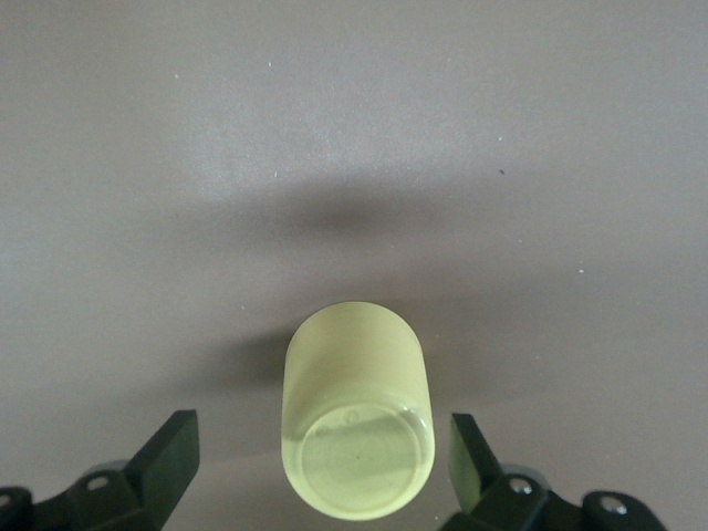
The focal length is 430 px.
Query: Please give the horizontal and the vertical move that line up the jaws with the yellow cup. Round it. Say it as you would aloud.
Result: one centimetre right, one centimetre up
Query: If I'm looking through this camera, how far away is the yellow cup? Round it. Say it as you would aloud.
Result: fifteen centimetres
